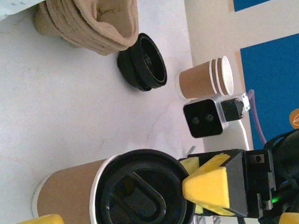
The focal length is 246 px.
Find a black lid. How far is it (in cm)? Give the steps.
Location: (142, 200)
Endpoints: (90, 200), (186, 200)
Size in the image = 186 − 90 = 96 px
Physical size ≈ 7.5 cm
Distance = focal length × physical size / size in the image = 246 × 7.5 / 96 = 19.2 cm
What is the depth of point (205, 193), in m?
0.198
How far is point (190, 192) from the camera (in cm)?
19.7
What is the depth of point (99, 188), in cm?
19.0
